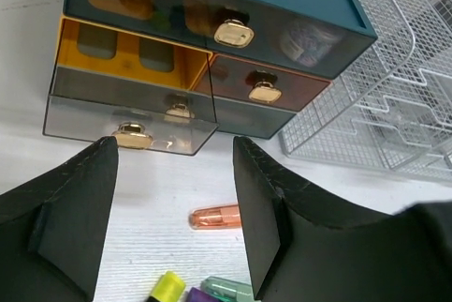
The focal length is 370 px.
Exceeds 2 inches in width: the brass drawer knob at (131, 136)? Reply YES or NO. NO
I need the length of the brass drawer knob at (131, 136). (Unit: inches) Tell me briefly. 1.4 inches end to end.
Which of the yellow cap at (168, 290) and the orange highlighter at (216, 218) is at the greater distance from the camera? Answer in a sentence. The orange highlighter is further away.
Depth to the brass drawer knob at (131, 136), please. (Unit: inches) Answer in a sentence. The depth is 13.0 inches.
